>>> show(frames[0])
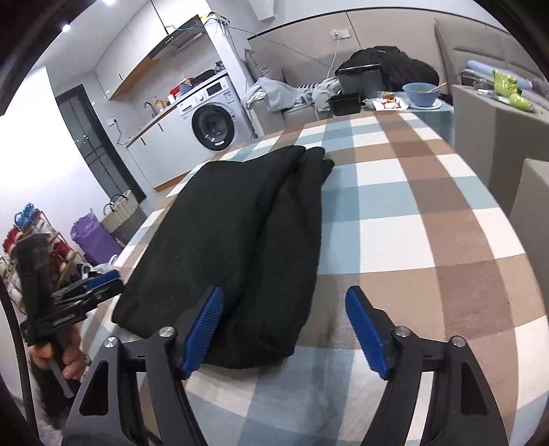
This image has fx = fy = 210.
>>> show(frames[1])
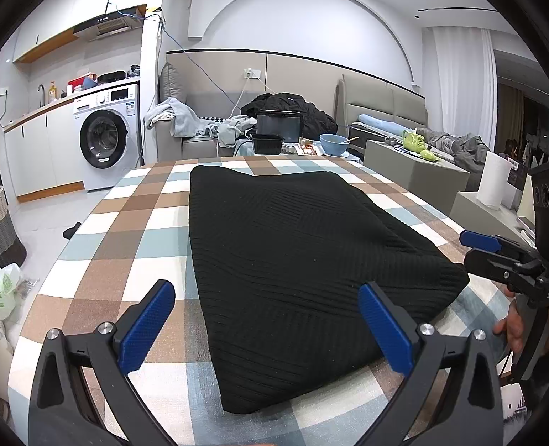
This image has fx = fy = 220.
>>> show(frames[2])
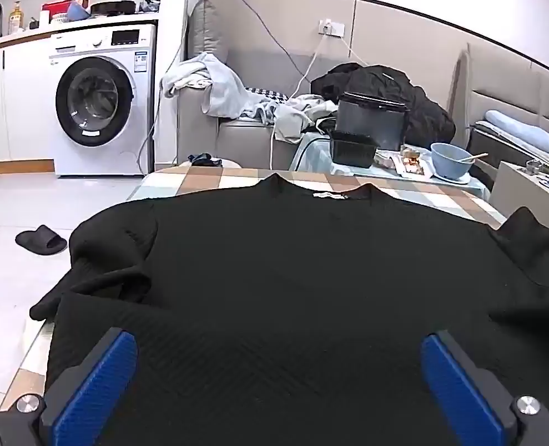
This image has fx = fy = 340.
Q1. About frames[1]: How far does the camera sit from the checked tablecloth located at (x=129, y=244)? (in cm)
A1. ~25.3 cm

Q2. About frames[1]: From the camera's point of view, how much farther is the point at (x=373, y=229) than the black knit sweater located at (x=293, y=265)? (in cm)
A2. ~4.6 cm

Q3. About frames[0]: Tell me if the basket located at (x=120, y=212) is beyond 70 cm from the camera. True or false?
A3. true

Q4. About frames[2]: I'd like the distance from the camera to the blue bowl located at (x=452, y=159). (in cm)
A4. ~116.3 cm

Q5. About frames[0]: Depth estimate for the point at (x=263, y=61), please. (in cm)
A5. ~154.3 cm

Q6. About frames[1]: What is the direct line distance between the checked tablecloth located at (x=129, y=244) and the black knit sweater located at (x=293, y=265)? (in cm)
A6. ~22.1 cm

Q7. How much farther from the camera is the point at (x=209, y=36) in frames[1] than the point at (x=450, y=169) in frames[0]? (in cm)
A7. 172.6 cm

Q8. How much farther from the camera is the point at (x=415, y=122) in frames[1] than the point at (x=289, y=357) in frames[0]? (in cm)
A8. 333.9 cm

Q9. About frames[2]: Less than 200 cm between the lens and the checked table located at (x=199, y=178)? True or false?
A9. true

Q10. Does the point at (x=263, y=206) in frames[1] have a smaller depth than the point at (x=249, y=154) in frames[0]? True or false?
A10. true

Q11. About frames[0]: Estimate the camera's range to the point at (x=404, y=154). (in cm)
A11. ~27.4 cm

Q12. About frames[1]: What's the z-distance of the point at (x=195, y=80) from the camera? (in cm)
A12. ~211.8 cm

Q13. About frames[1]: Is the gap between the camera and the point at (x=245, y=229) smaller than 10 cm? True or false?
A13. false

